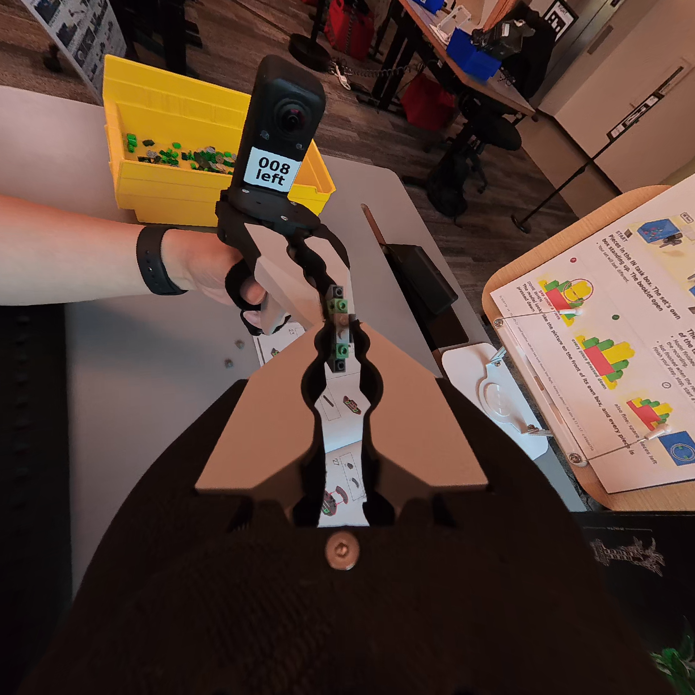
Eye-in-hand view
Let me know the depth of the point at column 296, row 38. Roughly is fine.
The point at column 296, row 38 has a depth from the camera of 246 cm.
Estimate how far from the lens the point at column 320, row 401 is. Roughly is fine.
Measured from the camera, the point at column 320, row 401 is 40 cm away.
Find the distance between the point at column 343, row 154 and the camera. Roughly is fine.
The camera sees the point at column 343, row 154 at a depth of 211 cm.
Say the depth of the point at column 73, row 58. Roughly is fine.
The estimated depth of the point at column 73, row 58 from the camera is 101 cm.
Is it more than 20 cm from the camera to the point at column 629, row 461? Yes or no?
Yes
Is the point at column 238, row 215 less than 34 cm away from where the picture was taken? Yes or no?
Yes
